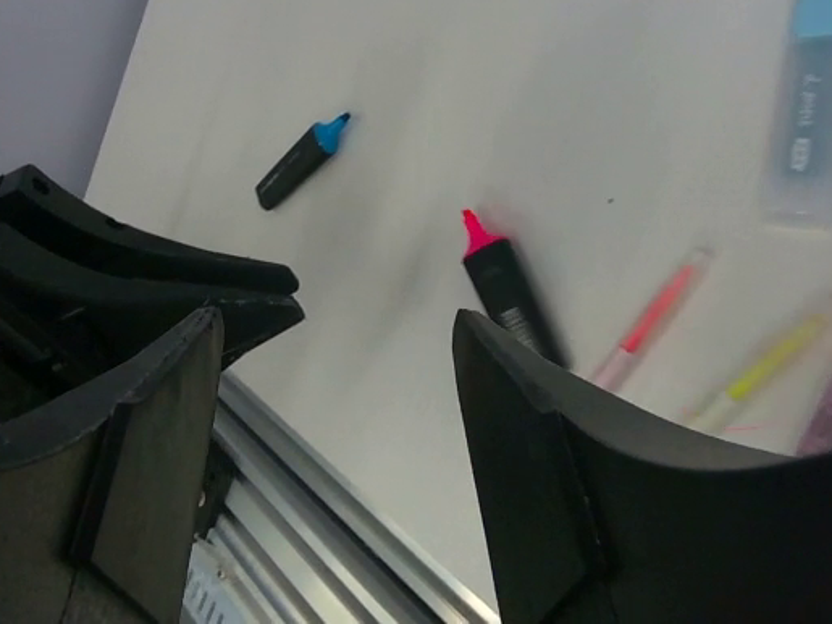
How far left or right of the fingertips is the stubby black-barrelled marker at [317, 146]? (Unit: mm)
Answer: left by 15 millimetres
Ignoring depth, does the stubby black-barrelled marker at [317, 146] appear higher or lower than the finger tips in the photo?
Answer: higher
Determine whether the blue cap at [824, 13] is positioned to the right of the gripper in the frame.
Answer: yes
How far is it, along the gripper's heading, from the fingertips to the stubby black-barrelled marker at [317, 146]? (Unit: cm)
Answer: 24.5 centimetres
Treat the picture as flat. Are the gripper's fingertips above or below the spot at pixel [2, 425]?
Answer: above
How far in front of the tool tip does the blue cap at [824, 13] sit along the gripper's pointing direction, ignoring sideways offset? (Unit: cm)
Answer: 14.1 centimetres
